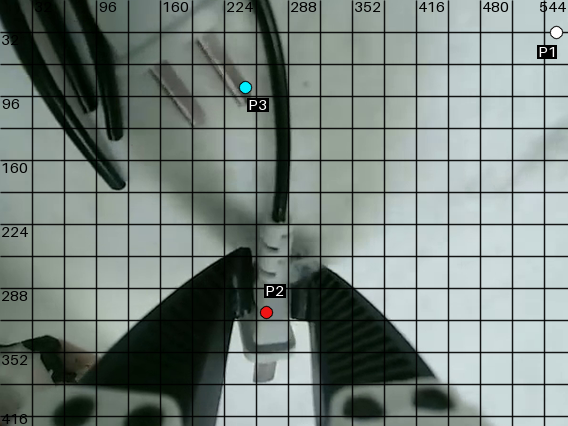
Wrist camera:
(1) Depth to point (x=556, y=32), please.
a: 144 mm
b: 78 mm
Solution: b
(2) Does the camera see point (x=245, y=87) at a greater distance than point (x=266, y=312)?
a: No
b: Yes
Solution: a
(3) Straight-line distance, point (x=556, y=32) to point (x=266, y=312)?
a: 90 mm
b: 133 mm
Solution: a
